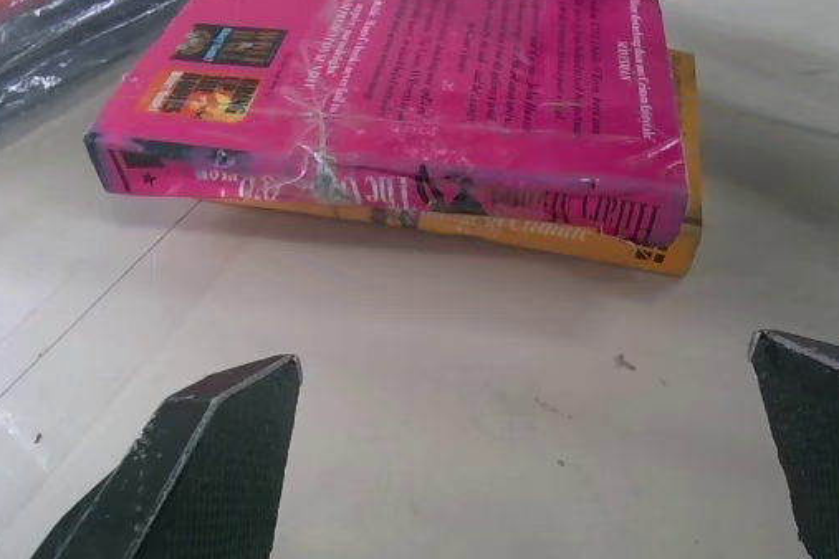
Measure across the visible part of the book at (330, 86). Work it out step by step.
True size: about 21.1 cm
Edge pixels: (137, 67), (677, 122)
Size in the image = sqrt((677 - 137)^2 + (122 - 67)^2) = 543 px
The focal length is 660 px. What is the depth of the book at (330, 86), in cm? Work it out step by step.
Depth = focal length * true size / size in the image = 660 * 21.1 / 543 = 25.6 cm
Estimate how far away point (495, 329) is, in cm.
23.6
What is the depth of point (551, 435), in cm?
20.9
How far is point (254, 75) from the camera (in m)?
0.255
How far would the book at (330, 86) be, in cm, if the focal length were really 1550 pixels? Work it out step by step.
Depth = focal length * true size / size in the image = 1550 * 21.1 / 543 = 60.2 cm
